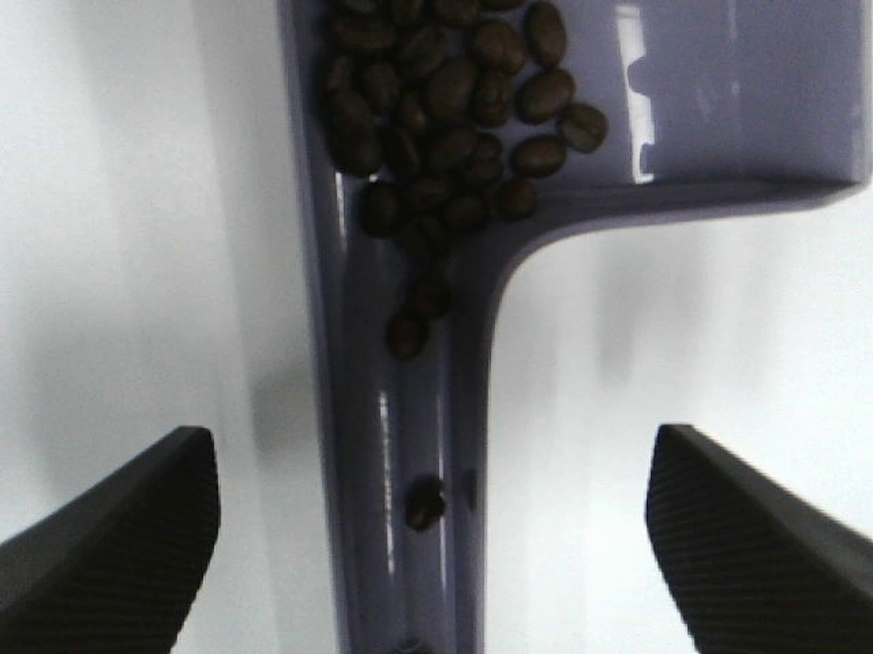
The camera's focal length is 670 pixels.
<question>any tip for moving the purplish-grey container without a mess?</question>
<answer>Keep it level and move slowly.</answer>
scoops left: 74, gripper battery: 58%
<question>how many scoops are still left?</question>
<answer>74 scoops</answer>
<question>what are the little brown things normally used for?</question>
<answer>They're normally ground up and brewed to make coffee.</answer>
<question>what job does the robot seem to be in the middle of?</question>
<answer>It seems to be moving or pouring coffee beans with a purplish-grey scoop-like container.</answer>
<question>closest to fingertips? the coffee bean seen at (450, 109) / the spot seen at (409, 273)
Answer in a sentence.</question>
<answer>I'd say the spot seen at (409, 273).</answer>
